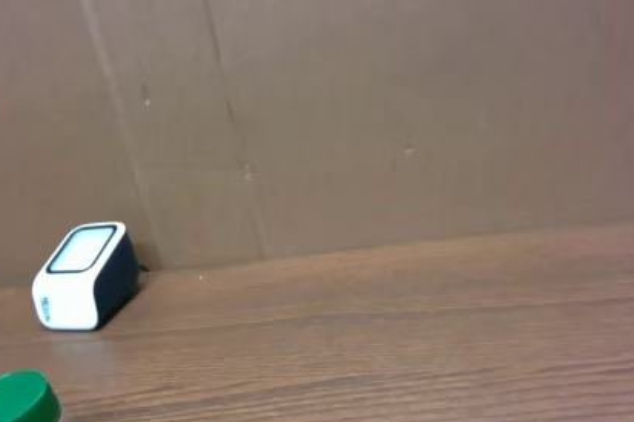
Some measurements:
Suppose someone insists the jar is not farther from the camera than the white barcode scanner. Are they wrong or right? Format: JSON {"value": "right"}
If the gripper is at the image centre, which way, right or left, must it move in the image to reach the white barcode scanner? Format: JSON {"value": "left"}
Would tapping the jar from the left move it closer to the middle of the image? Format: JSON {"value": "yes"}
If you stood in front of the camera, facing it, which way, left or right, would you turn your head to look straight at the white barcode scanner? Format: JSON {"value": "right"}
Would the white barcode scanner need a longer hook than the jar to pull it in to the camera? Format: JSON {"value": "yes"}
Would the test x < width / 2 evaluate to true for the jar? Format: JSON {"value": "yes"}
